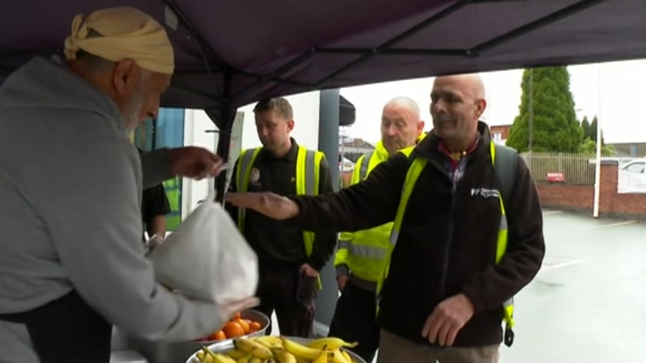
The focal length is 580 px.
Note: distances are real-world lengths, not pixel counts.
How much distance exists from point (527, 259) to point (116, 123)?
129 cm

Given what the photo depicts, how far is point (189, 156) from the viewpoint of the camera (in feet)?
5.92

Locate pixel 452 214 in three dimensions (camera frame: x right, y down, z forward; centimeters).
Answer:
(41, 10, 185)

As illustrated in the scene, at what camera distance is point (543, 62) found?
1.75m

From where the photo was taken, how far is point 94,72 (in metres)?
1.10

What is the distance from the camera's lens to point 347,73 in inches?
85.3

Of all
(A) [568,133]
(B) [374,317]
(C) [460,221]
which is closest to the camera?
(C) [460,221]

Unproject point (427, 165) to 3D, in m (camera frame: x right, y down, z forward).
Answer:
(0.35, -0.05, 1.95)

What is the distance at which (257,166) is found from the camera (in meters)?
3.01

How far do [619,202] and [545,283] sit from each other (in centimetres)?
198

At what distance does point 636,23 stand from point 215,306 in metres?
1.19

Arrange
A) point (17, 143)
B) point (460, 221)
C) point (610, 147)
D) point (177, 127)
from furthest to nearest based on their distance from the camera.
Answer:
1. point (610, 147)
2. point (177, 127)
3. point (460, 221)
4. point (17, 143)

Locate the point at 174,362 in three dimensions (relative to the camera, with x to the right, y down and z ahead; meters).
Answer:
(-0.42, 0.51, 1.65)

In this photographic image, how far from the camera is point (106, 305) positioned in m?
1.00

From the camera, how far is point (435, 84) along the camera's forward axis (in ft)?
6.52

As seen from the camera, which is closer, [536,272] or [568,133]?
[536,272]

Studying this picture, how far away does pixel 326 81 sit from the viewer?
7.54 ft

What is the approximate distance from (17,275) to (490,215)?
1.34 meters

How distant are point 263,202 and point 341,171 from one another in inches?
132

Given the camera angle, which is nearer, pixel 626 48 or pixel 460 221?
pixel 626 48

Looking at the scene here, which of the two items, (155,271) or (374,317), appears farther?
(374,317)

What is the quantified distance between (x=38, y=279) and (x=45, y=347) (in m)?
0.13

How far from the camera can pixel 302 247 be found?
290 centimetres
